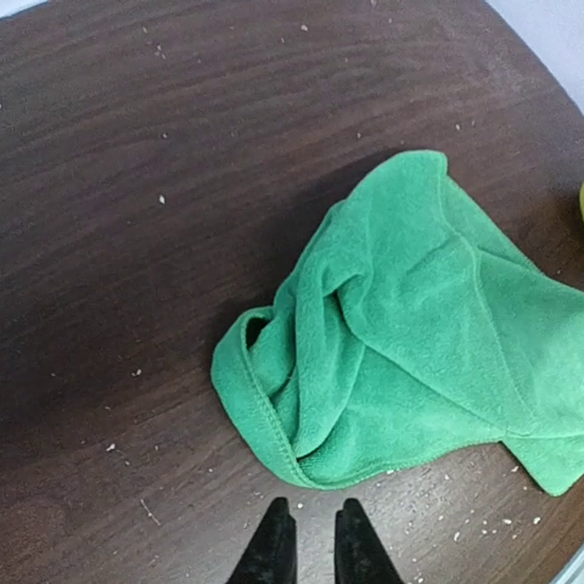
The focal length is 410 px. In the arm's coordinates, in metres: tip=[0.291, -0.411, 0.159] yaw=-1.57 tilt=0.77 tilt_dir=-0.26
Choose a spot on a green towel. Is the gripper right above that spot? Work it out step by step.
Green towel: pixel (415, 341)
Where the gripper would land: (253, 467)
Error right in the picture: about 0.089 m
Error up in the picture: about 0.075 m
Picture right, in the arm's axes = (cos(yaw), sin(yaw)) = (cos(-1.57), sin(-1.57)) = (0.001, -1.000)
Picture up, in the arm's axes = (-sin(yaw), cos(yaw)) = (1.000, 0.001)
Move = error right * picture right + error up * picture up = 0.089 * (0.001, -1.000) + 0.075 * (1.000, 0.001) = (0.075, -0.089) m
Goal = tip + move = (0.291, -0.411) + (0.075, -0.089) = (0.366, -0.500) m
Length of the move = sqrt(0.075^2 + (-0.089)^2) = 0.116 m
Lined up (within 0.02 m)? 0.116 >= 0.02, so no
